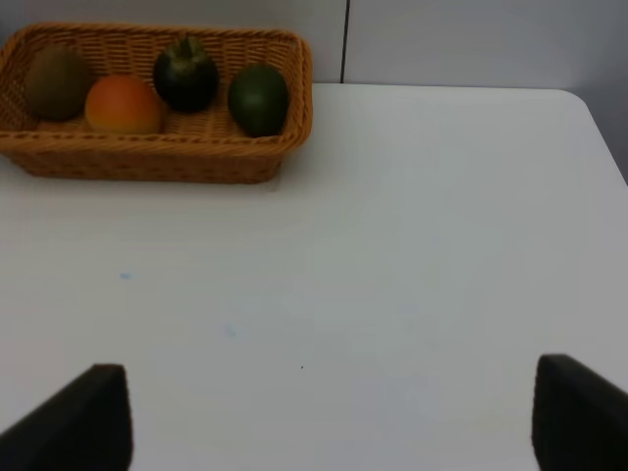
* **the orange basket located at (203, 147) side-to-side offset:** 9.2 centimeters left
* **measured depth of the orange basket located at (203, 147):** 48.3 centimeters
